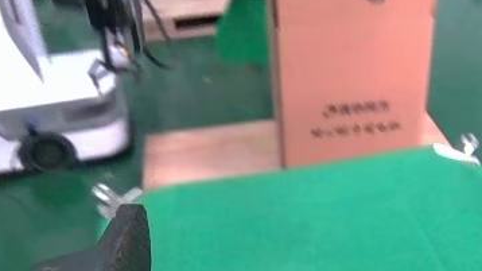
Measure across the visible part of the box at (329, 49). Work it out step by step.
Actual size ≈ 37.9 cm
Endpoints: (272, 54), (431, 42)
Size in the image = √((431 - 272)² + (54 - 42)²) = 159 px
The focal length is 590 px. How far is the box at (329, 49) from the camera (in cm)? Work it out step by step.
Distance from the camera = focal length × actual size / size in the image = 590 × 37.9 / 159 = 140.6 cm
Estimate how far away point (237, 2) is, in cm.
211.8
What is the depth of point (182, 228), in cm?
84.1
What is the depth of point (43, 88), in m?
2.011
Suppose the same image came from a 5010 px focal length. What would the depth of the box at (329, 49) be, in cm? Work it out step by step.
Distance from the camera = focal length × actual size / size in the image = 5010 × 37.9 / 159 = 1194.2 cm
